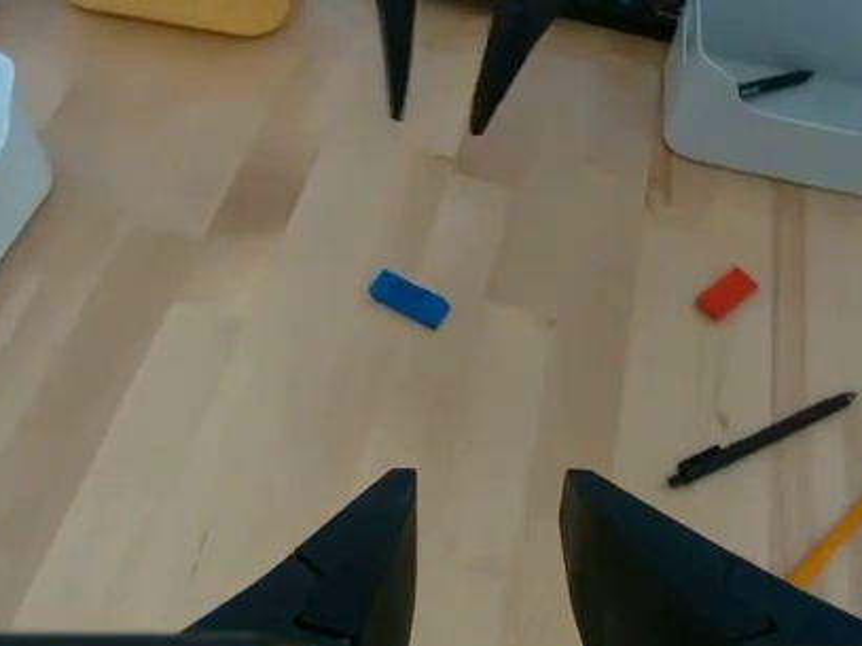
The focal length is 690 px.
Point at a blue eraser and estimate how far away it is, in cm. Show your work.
Position in the image: (409, 301)
Opposite edges: (374, 282), (446, 318)
Size in the image = √((446 − 374)² + (318 − 282)²) = 80 px
Real size ≈ 5.1 cm
Distance from the camera = focal length × real size / size in the image = 690 × 5.1 / 80 = 44.0 cm
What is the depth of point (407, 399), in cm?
40.7
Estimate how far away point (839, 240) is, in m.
0.497
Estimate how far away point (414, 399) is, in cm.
40.8
